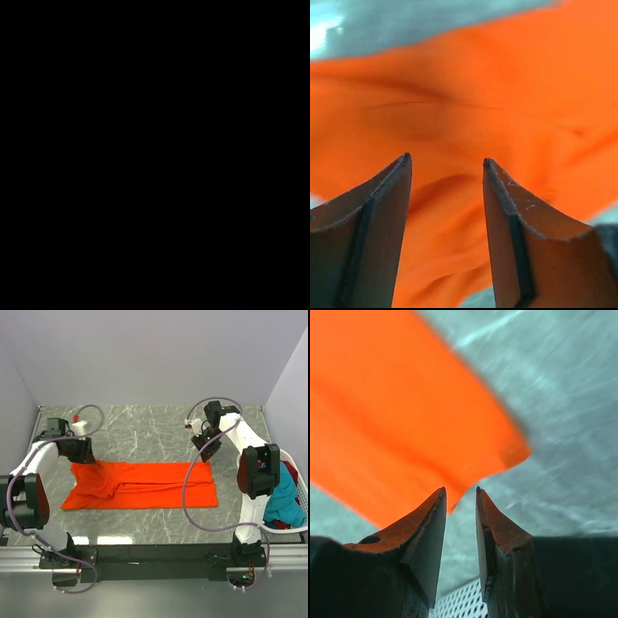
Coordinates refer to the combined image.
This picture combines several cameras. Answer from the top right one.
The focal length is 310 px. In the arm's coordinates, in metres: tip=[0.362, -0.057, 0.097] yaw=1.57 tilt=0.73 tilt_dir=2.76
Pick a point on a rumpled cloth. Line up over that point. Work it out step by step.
Rumpled cloth: pixel (467, 111)
Going straight down, the gripper lands at: (416, 127)
Offset right in the image ≈ 0.040 m
Offset up in the image ≈ 0.011 m
Image right, in the arm's axes = (cos(yaw), sin(yaw)) = (cos(1.57), sin(1.57)) = (0.001, 1.000)
Image up, in the arm's axes = (-sin(yaw), cos(yaw)) = (-1.000, 0.001)
Move = offset right * image right + offset up * image up = 0.040 * (0.001, 1.000) + 0.011 * (-1.000, 0.001) = (-0.011, 0.040) m
Target = tip + move = (0.362, -0.057) + (-0.011, 0.040) = (0.351, -0.017) m
Length of the move = sqrt((-0.011)^2 + 0.040^2) = 0.041 m
Lined up before the move (within 0.02 m)? 0.041 >= 0.02, so no
